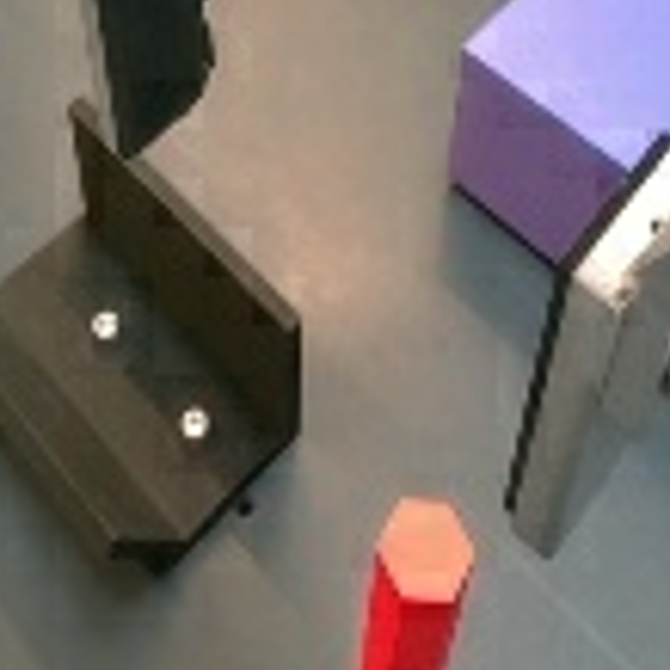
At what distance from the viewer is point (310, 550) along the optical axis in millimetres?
334

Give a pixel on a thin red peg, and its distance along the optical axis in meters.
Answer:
[414,654], 0.229 meters

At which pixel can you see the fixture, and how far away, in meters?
(113, 353), 0.364 meters

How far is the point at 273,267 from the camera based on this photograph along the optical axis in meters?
0.400

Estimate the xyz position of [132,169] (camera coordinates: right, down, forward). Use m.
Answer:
(-0.074, -0.045, 0.354)

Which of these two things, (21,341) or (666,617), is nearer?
(666,617)

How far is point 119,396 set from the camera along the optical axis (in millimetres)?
354

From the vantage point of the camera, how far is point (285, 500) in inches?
13.52

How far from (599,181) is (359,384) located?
0.347ft

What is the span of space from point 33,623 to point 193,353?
0.098 meters

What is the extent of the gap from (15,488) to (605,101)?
0.803ft

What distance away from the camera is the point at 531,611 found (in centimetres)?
32.6

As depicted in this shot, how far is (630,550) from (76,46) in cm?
30.5

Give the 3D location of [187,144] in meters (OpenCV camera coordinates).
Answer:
(-0.066, -0.063, 0.434)

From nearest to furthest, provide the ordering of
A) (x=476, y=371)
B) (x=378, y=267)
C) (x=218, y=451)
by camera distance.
(x=218, y=451) < (x=476, y=371) < (x=378, y=267)

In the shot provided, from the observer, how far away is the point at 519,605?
1.075 ft

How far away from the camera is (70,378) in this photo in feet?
1.172

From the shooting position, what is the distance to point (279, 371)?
0.334 metres

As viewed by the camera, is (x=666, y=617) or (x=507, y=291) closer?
(x=666, y=617)
